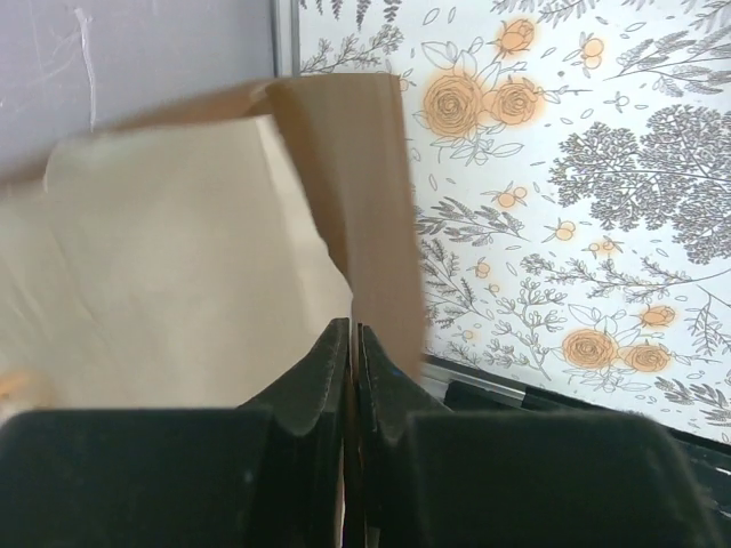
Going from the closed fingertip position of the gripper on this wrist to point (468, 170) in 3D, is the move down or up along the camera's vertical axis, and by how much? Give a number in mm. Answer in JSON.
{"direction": "up", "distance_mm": 97}

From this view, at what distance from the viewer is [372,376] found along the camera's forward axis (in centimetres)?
9.5

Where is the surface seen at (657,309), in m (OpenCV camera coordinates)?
(0.219, 0.023, 0.323)

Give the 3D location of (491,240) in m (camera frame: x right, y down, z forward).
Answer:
(0.105, -0.029, 0.348)

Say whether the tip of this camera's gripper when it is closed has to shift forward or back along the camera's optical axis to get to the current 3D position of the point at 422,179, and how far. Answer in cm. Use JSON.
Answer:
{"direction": "forward", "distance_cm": 19.6}

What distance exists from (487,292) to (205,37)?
0.930 feet

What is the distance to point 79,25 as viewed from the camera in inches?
8.81

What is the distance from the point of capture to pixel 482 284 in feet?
1.211

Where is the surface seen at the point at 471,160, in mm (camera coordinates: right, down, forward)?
(83, -85, 323)

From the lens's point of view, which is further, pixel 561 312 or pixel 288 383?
pixel 561 312

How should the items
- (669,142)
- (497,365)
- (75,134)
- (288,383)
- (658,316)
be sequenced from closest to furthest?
(288,383) → (75,134) → (669,142) → (658,316) → (497,365)

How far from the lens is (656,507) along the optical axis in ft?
0.096

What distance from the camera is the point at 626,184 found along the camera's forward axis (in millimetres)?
291

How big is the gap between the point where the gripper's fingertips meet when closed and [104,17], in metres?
0.222

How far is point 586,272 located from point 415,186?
14.3 cm

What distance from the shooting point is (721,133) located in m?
0.259

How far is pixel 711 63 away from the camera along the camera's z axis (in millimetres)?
246

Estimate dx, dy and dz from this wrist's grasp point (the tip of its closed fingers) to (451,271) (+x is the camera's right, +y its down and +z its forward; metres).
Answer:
(0.081, -0.024, 0.225)

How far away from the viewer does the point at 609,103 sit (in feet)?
0.896

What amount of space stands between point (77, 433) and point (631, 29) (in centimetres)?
32.0

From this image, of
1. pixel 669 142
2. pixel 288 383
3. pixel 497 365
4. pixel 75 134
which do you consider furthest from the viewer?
pixel 497 365

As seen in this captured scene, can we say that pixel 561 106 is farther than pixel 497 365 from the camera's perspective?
No

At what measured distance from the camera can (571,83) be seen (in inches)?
10.84

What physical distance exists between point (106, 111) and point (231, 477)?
0.277 meters

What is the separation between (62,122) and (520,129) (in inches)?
10.72

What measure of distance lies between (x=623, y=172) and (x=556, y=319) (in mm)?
124

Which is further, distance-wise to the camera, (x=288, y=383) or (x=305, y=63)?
(x=305, y=63)
